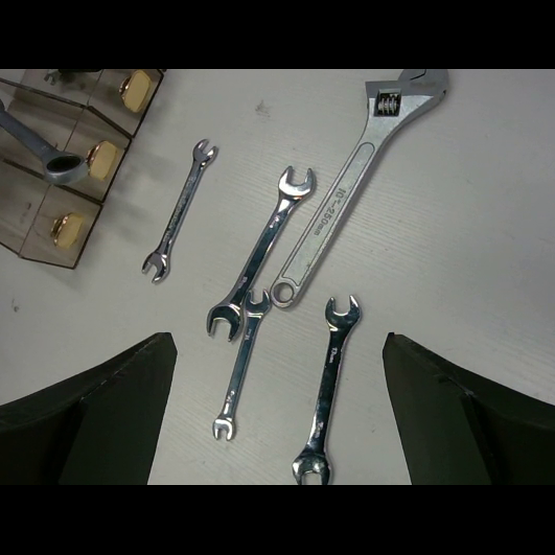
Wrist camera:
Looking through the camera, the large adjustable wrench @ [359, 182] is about 34.3 cm away.
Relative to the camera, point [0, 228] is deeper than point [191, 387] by 12.5 cm.
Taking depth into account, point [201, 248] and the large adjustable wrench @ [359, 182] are 15.8 cm apart.
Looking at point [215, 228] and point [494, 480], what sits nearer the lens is point [494, 480].
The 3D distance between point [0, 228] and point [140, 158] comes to 21.2 cm.
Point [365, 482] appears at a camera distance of 30.7 cm.
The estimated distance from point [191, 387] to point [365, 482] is 16.8 cm.
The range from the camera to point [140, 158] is 44.0 cm.
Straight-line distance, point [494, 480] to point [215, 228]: 34.6 cm.
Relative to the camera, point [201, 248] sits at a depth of 39.4 cm.
